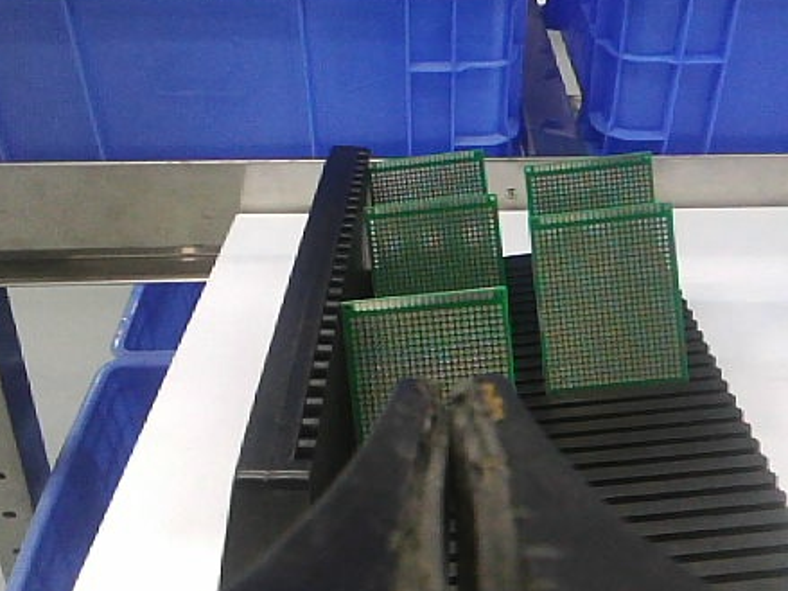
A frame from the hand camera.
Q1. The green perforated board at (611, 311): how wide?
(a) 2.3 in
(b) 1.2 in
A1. (a)

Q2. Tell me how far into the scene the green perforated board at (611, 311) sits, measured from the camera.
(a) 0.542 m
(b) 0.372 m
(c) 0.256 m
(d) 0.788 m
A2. (b)

